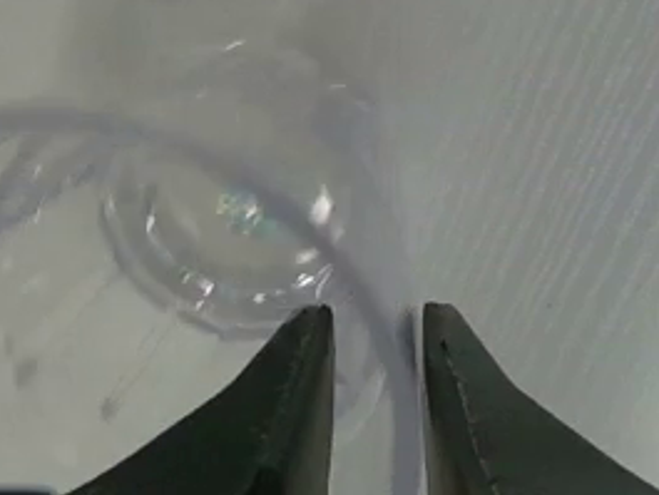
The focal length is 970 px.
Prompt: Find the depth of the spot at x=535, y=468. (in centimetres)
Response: about 8.5 cm

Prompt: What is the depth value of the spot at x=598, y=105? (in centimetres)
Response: about 18.5 cm

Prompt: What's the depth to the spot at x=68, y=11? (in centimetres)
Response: about 20.0 cm

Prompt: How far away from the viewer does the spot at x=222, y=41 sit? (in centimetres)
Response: about 19.5 cm

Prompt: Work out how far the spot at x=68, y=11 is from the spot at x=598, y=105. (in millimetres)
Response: about 109 mm

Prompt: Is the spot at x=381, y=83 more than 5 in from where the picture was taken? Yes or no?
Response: yes

